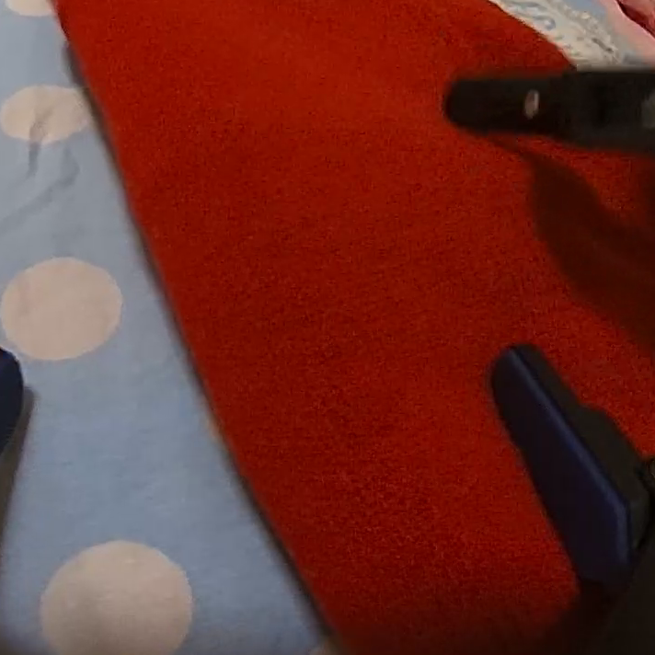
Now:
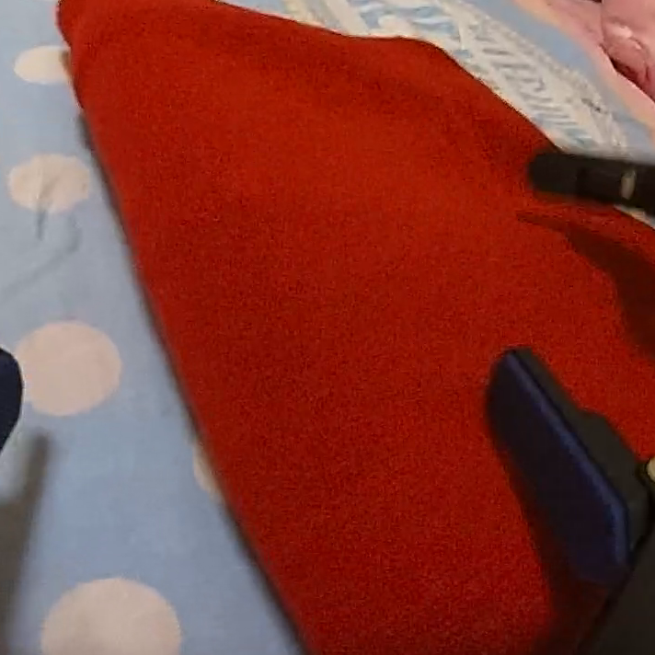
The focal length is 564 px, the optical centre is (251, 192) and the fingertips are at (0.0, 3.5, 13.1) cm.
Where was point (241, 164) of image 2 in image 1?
[236, 90]
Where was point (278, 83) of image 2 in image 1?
[273, 5]
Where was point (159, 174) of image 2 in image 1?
[152, 104]
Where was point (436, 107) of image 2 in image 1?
[437, 28]
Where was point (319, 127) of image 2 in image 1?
[317, 50]
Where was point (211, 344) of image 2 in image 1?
[211, 286]
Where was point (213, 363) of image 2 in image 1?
[214, 307]
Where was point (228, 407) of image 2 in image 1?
[231, 357]
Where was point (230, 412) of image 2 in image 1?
[233, 362]
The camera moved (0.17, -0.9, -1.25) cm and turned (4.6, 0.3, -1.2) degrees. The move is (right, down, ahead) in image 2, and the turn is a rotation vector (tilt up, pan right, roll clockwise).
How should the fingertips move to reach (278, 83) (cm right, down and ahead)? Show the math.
Match in image 1: (273, 5)
Lens distortion: too large to triangulate
Estimated depth: about 19.5 cm
Right of the camera = (x - centre x) * depth / focal length = (278 - 251) * 19.5 / 564 = 0.9 cm
Down from the camera = (y - centre y) * depth / focal length = (83 - 192) * 19.5 / 564 = -3.8 cm
From the fingertips = (right, down, depth) - fingertips = (0.9, -3.8, 19.5) - (0.0, 3.5, 13.1) = (0.9, -7.3, 6.4) cm
Would closing now pinch that exact spot? no
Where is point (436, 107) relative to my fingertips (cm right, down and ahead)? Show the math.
Match in image 1: (437, 28)
Lens distortion: too large to triangulate
Estimated depth: about 20.9 cm
Right of the camera: about 7.2 cm
Down from the camera: about -3.3 cm
From the fingertips = (right, down, depth) - fingertips = (7.2, -3.3, 20.9) - (0.0, 3.5, 13.1) = (7.2, -6.8, 7.8) cm
Would closing now pinch that exact spot? no
